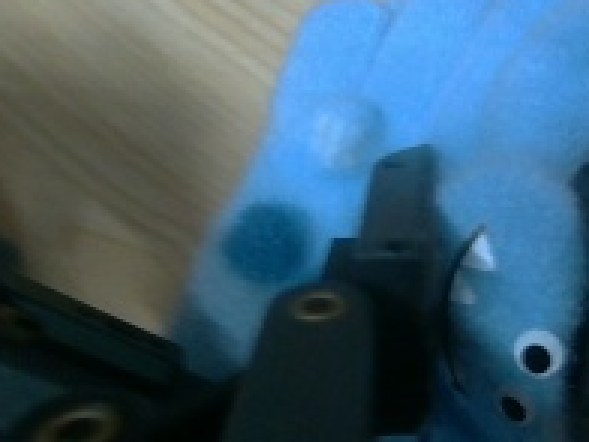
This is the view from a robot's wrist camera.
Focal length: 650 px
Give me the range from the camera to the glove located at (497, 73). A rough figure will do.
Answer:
9 cm
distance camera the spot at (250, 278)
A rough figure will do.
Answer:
10 cm
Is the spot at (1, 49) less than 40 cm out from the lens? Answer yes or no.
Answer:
yes
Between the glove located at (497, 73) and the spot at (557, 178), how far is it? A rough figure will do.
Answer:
2 cm
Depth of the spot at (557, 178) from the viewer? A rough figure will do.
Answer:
8 cm
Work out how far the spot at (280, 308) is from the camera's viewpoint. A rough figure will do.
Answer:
7 cm
